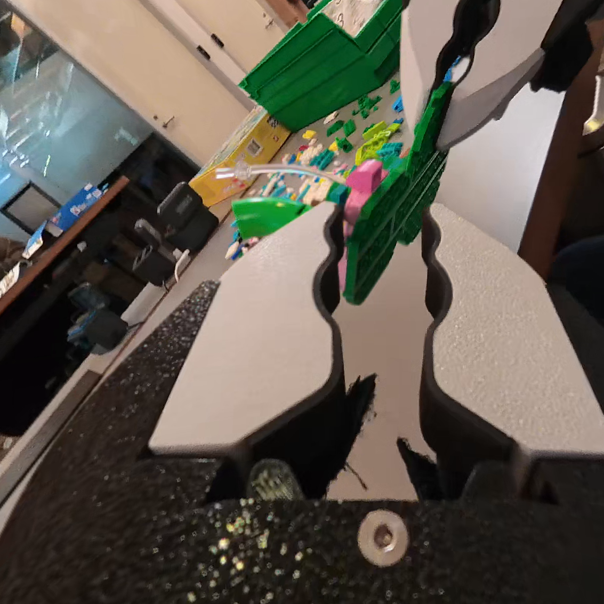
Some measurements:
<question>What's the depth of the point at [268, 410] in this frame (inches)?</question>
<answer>2.9</answer>
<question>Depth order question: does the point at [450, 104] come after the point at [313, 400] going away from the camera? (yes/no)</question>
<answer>yes</answer>
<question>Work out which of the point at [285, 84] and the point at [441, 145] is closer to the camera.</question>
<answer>point at [441, 145]</answer>
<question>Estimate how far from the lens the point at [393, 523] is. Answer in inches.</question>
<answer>2.2</answer>
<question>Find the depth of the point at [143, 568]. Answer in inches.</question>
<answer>2.2</answer>
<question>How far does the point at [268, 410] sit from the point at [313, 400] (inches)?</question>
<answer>0.3</answer>
